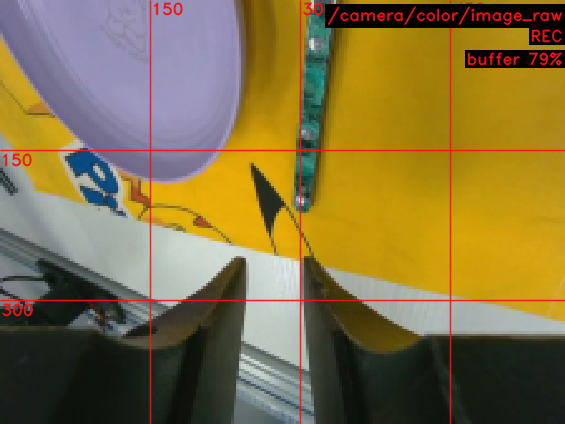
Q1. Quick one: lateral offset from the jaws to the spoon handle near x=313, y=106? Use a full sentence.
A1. Seen from the wrist camera, the spoon handle near x=313, y=106 is offset from the fingertips by 2.0 cm to the right.

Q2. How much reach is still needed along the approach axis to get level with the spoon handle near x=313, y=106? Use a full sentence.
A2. Depth-wise, along the approach, the spoon handle near x=313, y=106 lies in front of the fingers by 7.3 cm.

